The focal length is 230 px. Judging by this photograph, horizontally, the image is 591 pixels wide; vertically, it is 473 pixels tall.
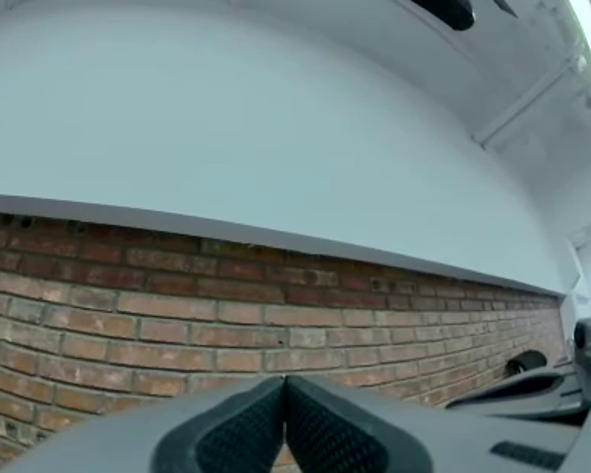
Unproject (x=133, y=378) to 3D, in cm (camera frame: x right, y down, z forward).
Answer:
(-34.3, 29.3, 36.9)

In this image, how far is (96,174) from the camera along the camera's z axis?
15.67 inches

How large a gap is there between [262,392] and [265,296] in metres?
0.50

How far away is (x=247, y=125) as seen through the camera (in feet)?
2.08

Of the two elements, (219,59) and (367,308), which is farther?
(219,59)

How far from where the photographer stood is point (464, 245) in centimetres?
85.0

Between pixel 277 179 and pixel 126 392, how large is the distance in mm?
603

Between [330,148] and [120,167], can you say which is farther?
[330,148]

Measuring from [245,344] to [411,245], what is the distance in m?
0.56

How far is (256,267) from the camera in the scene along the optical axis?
0.60 m

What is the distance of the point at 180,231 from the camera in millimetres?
504

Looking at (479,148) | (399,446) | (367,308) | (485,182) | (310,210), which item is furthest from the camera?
(479,148)

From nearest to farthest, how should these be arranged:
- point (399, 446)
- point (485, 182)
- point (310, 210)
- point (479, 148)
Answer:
1. point (399, 446)
2. point (310, 210)
3. point (485, 182)
4. point (479, 148)

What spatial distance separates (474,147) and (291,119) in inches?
72.50

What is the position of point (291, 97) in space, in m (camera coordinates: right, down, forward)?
(-0.009, -0.508, 0.800)

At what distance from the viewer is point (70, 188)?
1.187 ft

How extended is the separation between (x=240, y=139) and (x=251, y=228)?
10.49 inches

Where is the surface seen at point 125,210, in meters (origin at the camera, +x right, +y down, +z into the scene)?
(-0.344, -0.062, 0.408)

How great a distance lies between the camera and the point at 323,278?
2.192 feet

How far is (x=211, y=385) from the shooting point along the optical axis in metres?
0.43

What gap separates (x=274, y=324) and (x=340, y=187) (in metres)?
0.42

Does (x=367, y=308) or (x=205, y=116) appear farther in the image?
(x=367, y=308)

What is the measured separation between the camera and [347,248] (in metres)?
0.61
